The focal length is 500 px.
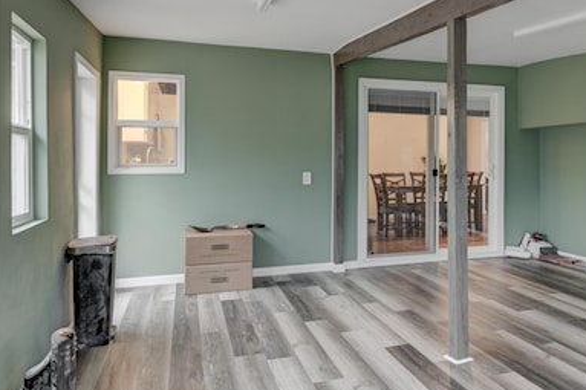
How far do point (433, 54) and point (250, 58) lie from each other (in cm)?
212

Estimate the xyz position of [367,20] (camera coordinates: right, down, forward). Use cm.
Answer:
(67, -155, 431)

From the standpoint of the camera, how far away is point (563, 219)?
239 inches

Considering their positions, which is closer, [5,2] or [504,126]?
[5,2]

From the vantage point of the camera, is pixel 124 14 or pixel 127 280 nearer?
pixel 124 14

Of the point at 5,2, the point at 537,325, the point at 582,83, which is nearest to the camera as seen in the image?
the point at 5,2

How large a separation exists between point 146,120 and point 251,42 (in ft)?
4.51

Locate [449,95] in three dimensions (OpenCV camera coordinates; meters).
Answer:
(1.06, -0.68, 3.24)

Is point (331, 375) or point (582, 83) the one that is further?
point (582, 83)

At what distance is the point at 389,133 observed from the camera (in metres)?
6.06

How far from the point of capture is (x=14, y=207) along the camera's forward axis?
3.24 m

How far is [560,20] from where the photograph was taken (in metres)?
3.98

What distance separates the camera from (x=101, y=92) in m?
5.24

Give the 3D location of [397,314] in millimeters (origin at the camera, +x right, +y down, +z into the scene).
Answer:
(905, 1026, 4231)

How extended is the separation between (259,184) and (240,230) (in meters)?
0.64

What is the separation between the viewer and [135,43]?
17.6 feet

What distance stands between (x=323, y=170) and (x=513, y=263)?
267 centimetres

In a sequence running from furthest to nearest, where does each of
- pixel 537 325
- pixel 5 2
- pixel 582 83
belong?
pixel 582 83, pixel 537 325, pixel 5 2

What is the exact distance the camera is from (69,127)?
417cm

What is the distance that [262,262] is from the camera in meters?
5.73

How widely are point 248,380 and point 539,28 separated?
12.5ft

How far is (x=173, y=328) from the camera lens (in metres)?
4.17

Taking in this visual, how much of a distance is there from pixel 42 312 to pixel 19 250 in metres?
0.63
